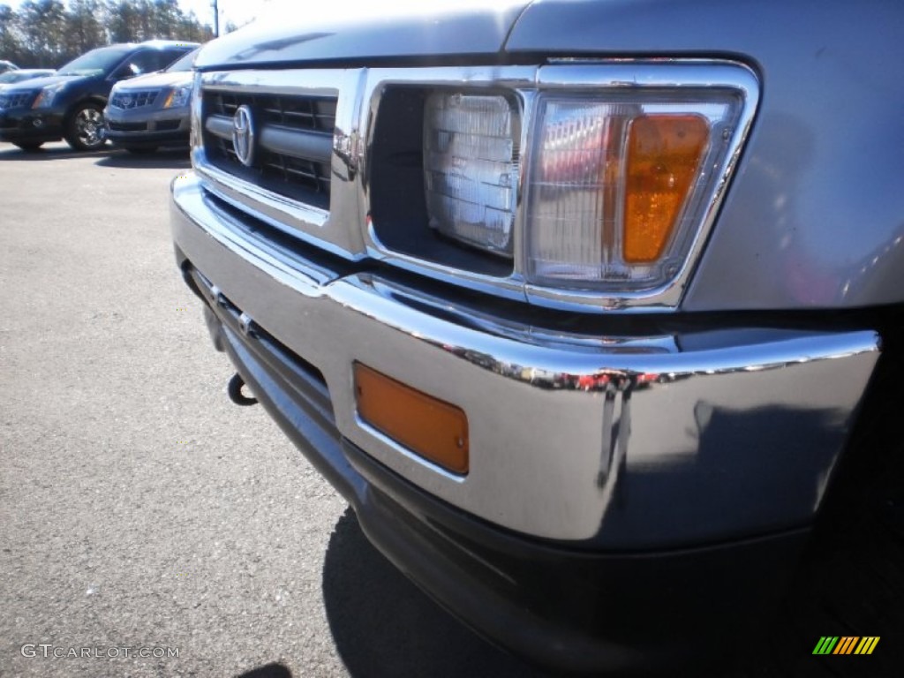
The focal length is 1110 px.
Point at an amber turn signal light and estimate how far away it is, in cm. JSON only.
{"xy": [658, 180], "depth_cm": 89.8}
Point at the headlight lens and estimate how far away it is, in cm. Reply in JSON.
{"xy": [471, 168], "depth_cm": 103.0}
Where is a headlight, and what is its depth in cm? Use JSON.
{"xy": [555, 177], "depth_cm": 92.4}
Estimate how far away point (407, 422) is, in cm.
101.7
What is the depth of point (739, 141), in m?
0.873
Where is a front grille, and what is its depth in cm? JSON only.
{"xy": [275, 141], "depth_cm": 136.1}
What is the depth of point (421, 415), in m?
0.996
